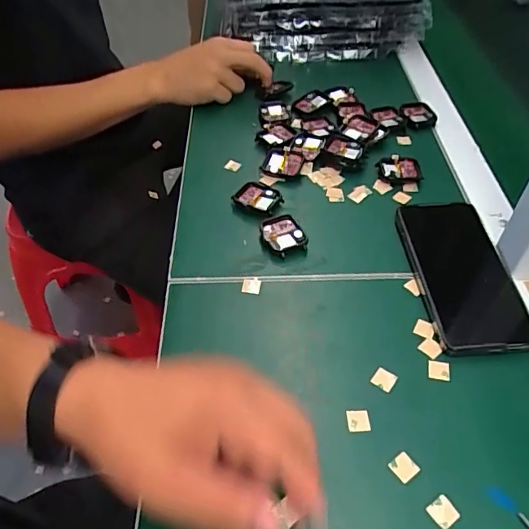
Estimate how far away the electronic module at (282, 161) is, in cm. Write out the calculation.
Edge pixels: (262, 163), (304, 163)
Real size ~ 4.6 cm
Apparent size = 304 - 262 = 42 px
Focal length ~ 490 px
Distance = focal length * real size / apparent size = 490 * 4.6 / 42 = 53.7 cm
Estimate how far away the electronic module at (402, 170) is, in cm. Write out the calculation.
Edge pixels: (377, 171), (420, 167)
Real size ~ 4.7 cm
Apparent size = sqrt((420 - 377)**2 + (171 - 167)**2) = 43 px
Distance = focal length * real size / apparent size = 490 * 4.7 / 43 = 53.6 cm
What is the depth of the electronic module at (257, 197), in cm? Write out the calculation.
Edge pixels: (238, 189), (277, 206)
Real size ~ 4.4 cm
Apparent size = sqrt((277 - 238)**2 + (206 - 189)**2) = 43 px
Distance = focal length * real size / apparent size = 490 * 4.4 / 43 = 50.1 cm
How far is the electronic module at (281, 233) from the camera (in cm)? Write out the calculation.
Edge pixels: (260, 238), (308, 238)
Real size ~ 4.6 cm
Apparent size = 308 - 260 = 48 px
Distance = focal length * real size / apparent size = 490 * 4.6 / 48 = 47.0 cm
